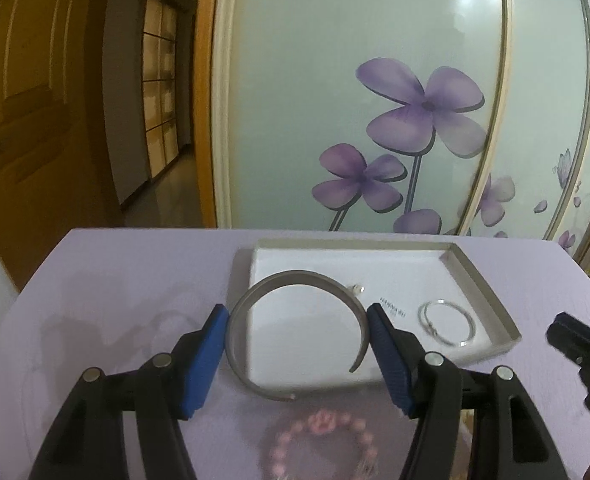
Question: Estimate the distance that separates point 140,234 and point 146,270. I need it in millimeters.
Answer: 94 mm

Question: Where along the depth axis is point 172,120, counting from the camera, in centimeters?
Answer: 268.3 cm

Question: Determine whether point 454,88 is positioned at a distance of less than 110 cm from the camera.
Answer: yes

